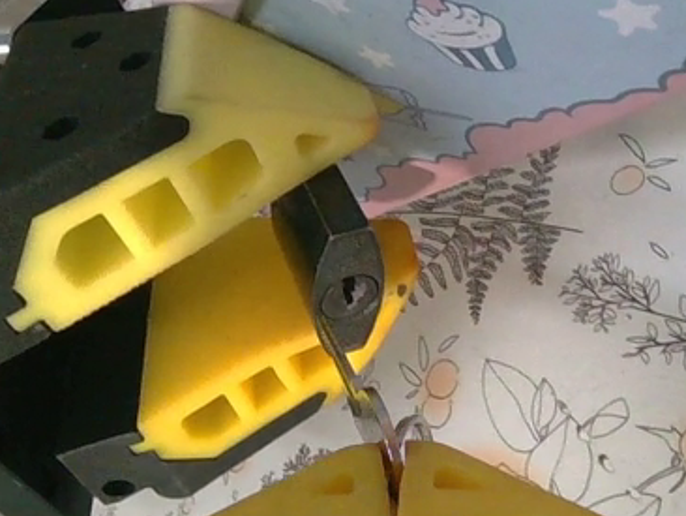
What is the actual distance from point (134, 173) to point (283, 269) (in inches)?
1.96

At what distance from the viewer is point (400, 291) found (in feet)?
0.486

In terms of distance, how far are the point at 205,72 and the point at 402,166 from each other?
0.164ft

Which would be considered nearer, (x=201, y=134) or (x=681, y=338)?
(x=201, y=134)

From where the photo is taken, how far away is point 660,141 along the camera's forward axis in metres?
0.167

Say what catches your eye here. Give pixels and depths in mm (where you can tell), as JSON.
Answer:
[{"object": "padlock", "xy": [349, 273], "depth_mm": 122}, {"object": "key", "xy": [362, 389]}]

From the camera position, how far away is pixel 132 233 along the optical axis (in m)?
0.112

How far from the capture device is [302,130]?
0.382 ft

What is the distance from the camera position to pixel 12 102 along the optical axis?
0.384ft

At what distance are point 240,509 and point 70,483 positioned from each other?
0.081m

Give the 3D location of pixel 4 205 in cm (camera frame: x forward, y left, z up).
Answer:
(10.0, 4.5, 0.7)

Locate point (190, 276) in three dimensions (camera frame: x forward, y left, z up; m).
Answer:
(0.156, 0.032, -0.004)

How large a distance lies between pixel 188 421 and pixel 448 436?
0.066 m

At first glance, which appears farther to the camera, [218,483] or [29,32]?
[218,483]

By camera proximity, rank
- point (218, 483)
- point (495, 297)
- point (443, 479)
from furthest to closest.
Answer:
point (218, 483)
point (495, 297)
point (443, 479)

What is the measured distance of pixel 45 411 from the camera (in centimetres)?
14.3

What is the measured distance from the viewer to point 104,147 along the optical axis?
0.102 m

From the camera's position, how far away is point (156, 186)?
11.5 centimetres
